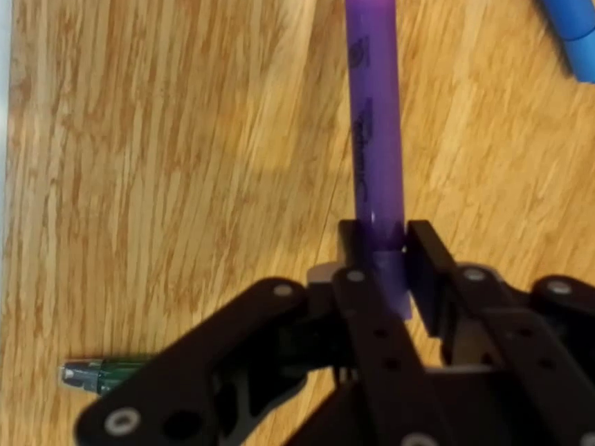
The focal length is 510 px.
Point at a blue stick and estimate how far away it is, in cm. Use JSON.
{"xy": [567, 9], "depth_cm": 22.4}
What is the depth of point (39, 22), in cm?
18.8
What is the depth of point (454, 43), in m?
0.233
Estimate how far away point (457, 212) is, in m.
0.266
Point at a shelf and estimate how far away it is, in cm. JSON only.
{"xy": [159, 190], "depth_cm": 22.4}
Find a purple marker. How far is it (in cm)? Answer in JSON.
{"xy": [376, 115], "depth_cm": 16.6}
